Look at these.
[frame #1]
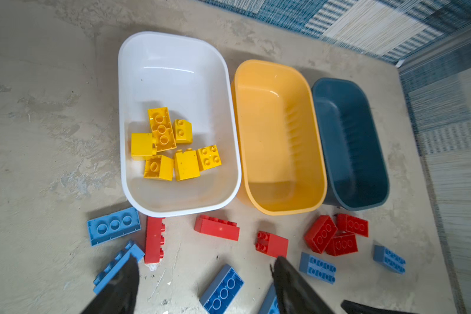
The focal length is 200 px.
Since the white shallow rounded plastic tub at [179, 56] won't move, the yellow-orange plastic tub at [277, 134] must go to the left in the image to meet it.
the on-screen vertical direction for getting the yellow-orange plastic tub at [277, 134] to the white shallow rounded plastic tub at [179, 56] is up
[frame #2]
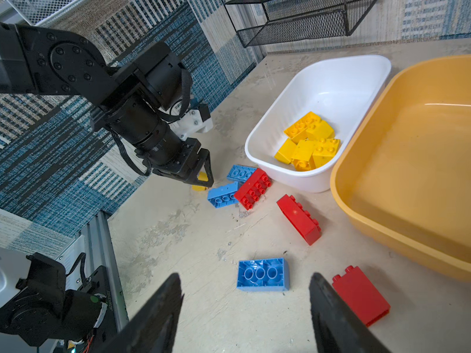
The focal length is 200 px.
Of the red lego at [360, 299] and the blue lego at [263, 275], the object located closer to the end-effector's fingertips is the red lego.
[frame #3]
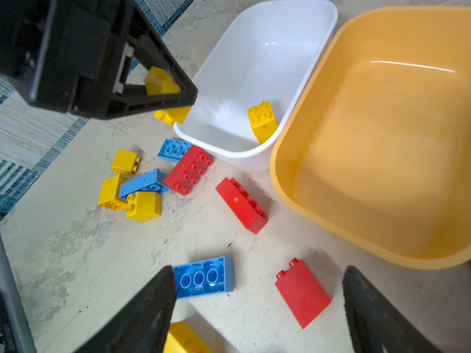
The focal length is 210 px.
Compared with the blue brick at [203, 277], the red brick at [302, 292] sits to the right in the photo.
